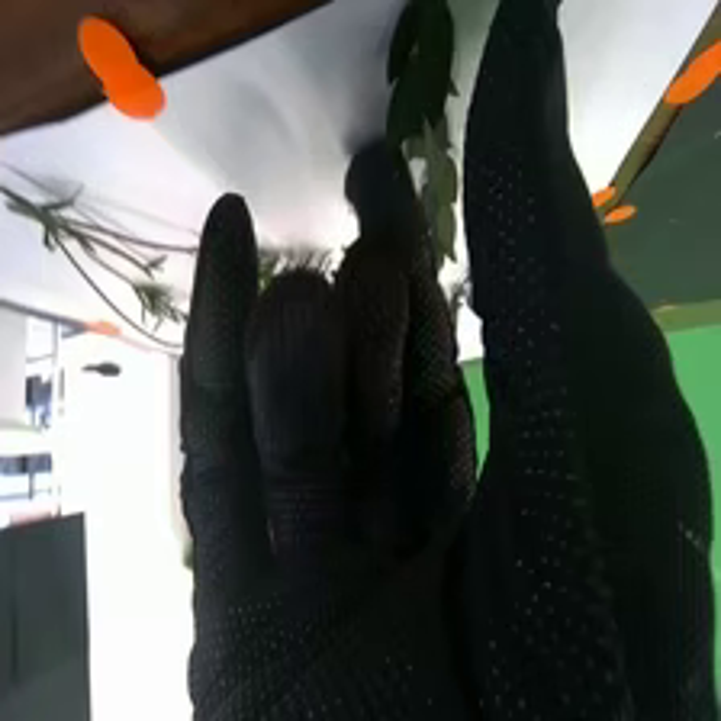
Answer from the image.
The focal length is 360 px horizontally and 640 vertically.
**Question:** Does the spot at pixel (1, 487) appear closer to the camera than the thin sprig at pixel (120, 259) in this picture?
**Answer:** No.

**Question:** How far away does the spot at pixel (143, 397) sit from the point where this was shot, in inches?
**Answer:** 106.0

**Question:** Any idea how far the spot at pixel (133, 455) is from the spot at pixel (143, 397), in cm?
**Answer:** 24.8

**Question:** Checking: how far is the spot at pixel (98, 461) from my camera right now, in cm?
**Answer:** 263.7

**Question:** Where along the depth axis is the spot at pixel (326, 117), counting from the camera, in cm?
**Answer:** 11.4

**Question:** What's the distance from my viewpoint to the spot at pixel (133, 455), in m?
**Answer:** 2.670

